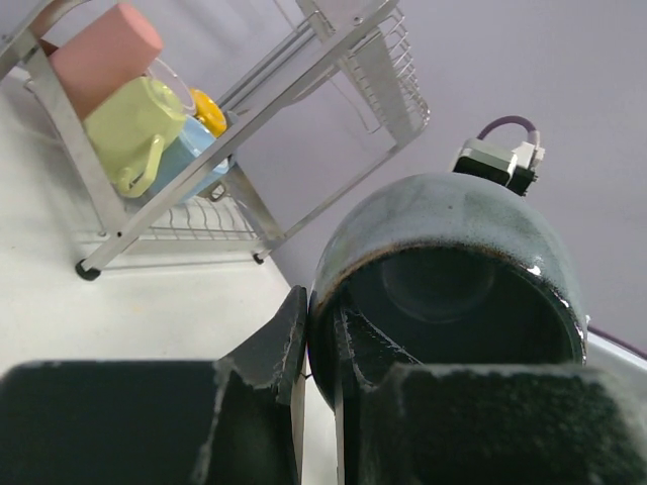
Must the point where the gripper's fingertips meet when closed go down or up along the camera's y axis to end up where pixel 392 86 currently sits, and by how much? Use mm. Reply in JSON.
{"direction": "up", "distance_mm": 198}

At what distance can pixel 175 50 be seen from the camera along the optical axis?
0.688m

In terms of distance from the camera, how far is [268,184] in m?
0.868

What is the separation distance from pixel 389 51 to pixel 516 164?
0.177 metres

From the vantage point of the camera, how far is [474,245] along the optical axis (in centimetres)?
10.4

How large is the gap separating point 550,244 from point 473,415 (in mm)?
97

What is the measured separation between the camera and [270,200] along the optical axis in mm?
868

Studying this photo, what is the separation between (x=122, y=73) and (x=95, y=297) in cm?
25.4

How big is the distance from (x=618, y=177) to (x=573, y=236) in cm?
11.7

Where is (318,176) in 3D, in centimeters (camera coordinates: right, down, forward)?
(-1.1, -14.7, 83.1)

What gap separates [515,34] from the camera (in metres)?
0.703

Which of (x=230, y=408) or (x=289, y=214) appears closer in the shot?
(x=230, y=408)

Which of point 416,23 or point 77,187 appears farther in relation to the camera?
point 416,23

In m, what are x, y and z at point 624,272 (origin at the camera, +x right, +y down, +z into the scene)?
(0.495, 0.043, 0.646)

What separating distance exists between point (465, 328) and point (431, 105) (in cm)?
68.6

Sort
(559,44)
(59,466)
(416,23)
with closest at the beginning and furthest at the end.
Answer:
(59,466) → (559,44) → (416,23)

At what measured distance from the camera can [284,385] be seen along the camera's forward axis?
0.225 feet

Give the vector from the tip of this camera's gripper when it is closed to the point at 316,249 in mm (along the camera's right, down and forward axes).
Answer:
(-15, -13, 692)

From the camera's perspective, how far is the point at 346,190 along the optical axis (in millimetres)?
715

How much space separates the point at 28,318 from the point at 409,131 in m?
0.542

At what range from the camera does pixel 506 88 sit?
2.326ft

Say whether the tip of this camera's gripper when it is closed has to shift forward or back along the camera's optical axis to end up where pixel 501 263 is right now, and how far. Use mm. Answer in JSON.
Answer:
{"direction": "back", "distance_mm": 46}

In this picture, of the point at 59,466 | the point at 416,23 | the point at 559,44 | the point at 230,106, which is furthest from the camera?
the point at 230,106

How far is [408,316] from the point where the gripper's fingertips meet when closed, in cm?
4.1

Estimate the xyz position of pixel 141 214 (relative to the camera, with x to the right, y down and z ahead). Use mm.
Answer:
(-175, -30, 376)

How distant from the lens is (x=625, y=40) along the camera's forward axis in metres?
0.642

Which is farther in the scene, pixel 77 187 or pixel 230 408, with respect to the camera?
pixel 77 187
